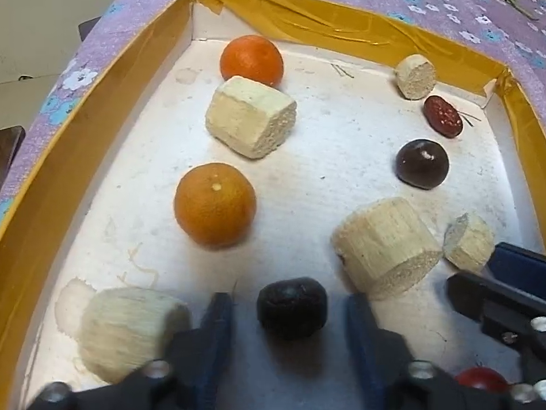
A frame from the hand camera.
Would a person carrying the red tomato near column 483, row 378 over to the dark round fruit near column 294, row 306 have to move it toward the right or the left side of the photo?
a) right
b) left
b

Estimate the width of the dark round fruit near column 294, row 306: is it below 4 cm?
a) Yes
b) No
a

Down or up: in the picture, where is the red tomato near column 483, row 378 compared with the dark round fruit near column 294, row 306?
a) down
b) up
a

